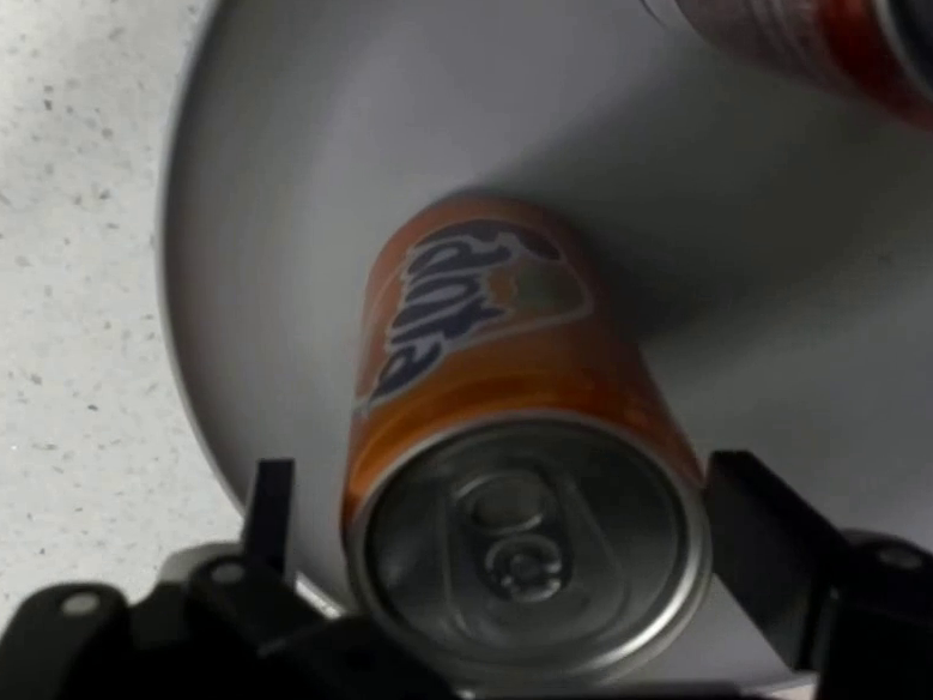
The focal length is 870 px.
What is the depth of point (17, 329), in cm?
23.2
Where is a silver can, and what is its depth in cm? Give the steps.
Position in the image: (531, 531)
Edge pixels: (411, 453), (659, 650)
Apparent size = √((659 - 411)² + (650 - 453)²) = 317 px
Real size ≈ 5.3 cm
Distance = focal length · real size / apparent size = 870 · 5.3 / 317 = 14.5 cm
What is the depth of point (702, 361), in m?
0.227
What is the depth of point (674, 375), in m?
0.229
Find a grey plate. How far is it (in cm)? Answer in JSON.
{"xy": [850, 270], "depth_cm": 21.4}
